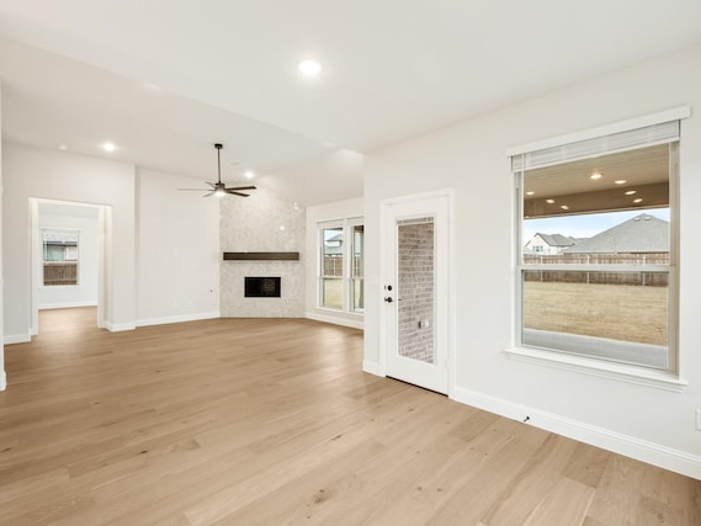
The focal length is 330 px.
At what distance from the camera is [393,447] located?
251 cm

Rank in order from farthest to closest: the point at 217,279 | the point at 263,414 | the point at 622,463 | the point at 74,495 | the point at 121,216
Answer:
the point at 217,279 > the point at 121,216 > the point at 263,414 > the point at 622,463 > the point at 74,495

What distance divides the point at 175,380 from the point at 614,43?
193 inches

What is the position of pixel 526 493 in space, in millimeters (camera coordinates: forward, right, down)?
(2061, 1059, 1390)

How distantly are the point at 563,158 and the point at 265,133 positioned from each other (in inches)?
146

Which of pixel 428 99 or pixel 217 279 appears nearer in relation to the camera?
pixel 428 99

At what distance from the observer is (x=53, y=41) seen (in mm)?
2101

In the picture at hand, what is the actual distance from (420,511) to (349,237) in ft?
19.1

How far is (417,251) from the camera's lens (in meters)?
3.86

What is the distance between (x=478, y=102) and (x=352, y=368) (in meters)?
3.26

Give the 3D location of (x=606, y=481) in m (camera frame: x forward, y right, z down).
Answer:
(2.19, 1.63, 1.39)

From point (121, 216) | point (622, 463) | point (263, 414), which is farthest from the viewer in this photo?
point (121, 216)

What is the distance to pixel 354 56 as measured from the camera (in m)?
2.28

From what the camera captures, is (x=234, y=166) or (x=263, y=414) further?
(x=234, y=166)

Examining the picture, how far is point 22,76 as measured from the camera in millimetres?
3246

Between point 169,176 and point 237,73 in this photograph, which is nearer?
point 237,73

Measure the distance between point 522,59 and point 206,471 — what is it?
3.50 meters

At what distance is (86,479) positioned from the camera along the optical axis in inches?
80.5

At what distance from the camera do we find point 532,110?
9.49ft

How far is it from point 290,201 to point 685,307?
23.2 feet

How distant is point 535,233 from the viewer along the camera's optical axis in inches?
118

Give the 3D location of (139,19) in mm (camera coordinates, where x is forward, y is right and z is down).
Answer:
(1915, -1238, -1430)

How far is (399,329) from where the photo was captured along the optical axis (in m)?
3.96
